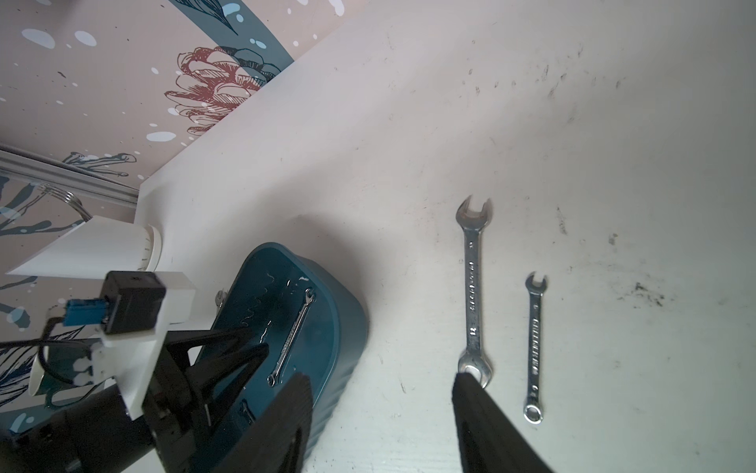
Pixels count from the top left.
Q: What's the approach distance from the fingertips to the large double open-end wrench at (473, 363)? Roughly is fine.
A: 0.09 m.
Q: In gripper-forward terms, how far away is the small wrench at (534, 414) from the tips? Roughly is fine.
A: 0.06 m.
Q: To center the gripper on the large double open-end wrench at (473, 363), go left or right?
A: Right.
